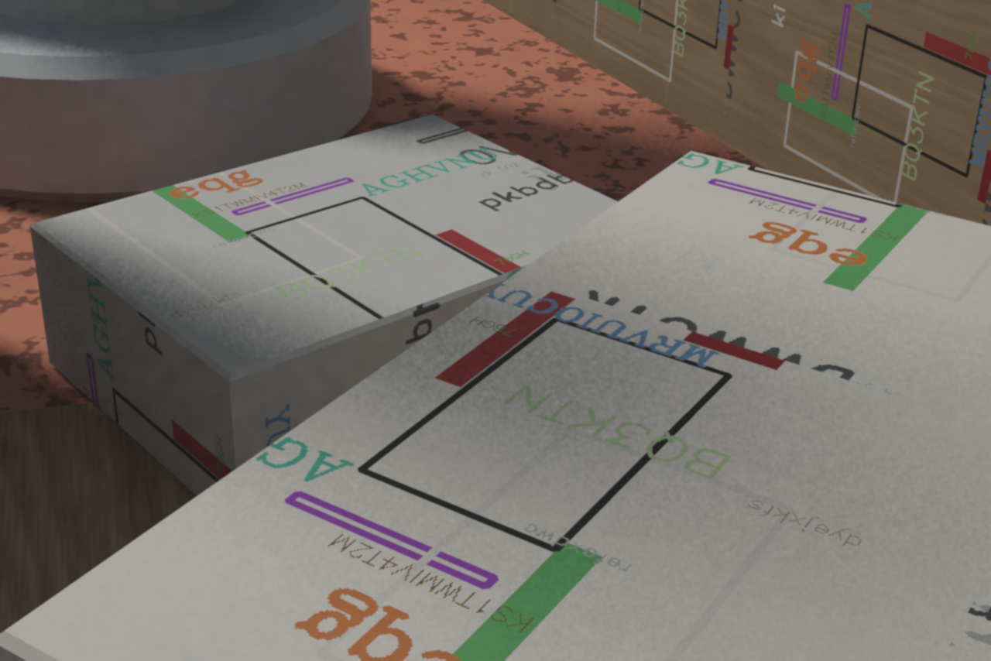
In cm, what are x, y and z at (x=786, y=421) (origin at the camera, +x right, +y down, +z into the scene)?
(2.8, 0.9, 13.9)

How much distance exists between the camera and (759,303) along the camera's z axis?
160 mm

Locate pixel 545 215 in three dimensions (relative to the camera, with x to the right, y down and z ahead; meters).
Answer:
(0.009, -0.021, 0.264)

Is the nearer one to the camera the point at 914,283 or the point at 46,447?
the point at 914,283

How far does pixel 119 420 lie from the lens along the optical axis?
0.825 ft

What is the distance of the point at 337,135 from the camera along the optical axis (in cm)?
36.2

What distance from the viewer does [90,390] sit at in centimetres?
25.8

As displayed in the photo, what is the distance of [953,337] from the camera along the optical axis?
15.4cm

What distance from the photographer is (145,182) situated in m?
0.331

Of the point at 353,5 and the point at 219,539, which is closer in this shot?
the point at 219,539

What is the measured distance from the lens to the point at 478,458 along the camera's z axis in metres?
0.132

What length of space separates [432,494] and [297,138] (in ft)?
0.765

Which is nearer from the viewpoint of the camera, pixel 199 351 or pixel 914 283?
pixel 914 283

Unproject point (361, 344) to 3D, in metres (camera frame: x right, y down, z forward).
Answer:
(-0.021, 0.002, 0.227)

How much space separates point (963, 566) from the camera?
12.0cm

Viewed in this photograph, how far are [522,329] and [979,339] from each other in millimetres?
49

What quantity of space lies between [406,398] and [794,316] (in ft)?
0.148

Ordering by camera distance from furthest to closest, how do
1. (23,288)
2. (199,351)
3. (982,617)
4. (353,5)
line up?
(353,5) > (23,288) > (199,351) > (982,617)

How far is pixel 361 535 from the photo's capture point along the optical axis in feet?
0.399

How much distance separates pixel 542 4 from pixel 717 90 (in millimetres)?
183

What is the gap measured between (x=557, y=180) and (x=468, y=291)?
0.048 meters

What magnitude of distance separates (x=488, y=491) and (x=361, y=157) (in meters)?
0.167

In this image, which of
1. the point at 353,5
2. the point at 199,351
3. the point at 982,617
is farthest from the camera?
the point at 353,5
